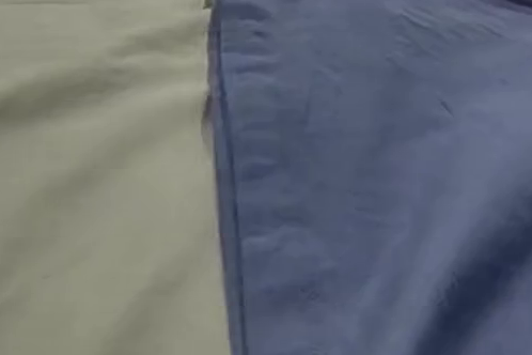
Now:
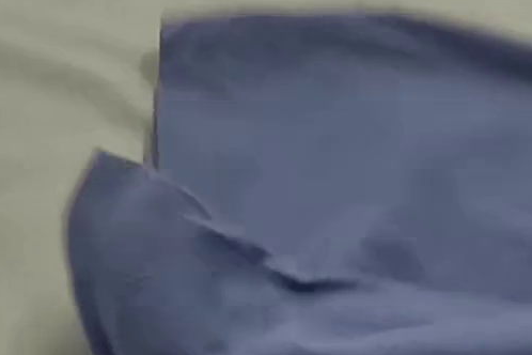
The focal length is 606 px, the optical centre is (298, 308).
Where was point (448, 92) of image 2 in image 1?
out of view
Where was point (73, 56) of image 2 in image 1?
out of view
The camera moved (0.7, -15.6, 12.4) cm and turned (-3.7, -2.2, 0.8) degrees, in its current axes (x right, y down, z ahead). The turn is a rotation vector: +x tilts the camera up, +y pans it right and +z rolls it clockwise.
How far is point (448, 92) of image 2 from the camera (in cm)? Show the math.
Match in image 1: out of view, so can't triangulate
Depth by eye ~ 22.8 cm
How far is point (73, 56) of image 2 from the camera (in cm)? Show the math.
Match in image 1: out of view, so can't triangulate
Depth by eye ~ 24.0 cm
